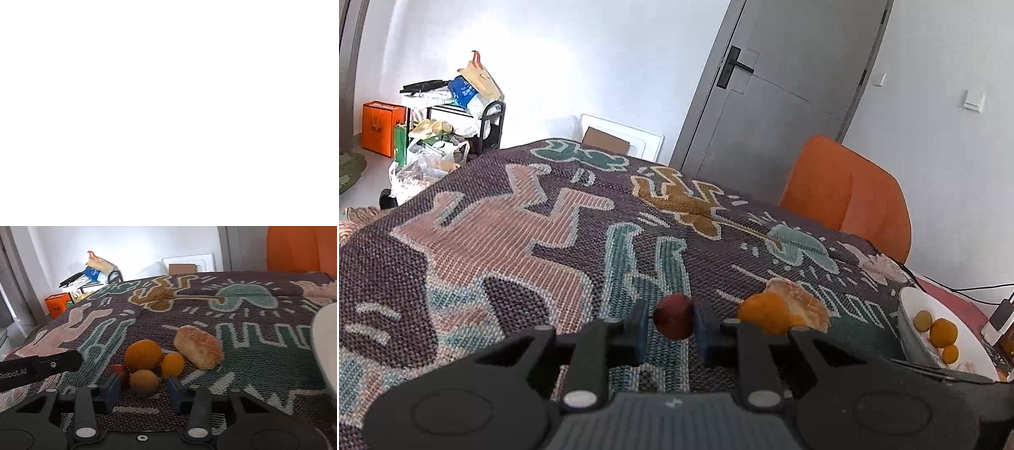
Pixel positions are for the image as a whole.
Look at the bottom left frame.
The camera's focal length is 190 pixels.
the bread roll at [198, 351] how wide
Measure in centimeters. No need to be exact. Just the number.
4

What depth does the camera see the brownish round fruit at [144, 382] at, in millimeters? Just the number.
168

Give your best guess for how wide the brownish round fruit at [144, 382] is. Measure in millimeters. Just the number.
28

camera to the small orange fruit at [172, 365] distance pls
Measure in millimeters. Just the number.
180

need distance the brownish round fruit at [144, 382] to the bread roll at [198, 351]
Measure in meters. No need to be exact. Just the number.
0.07

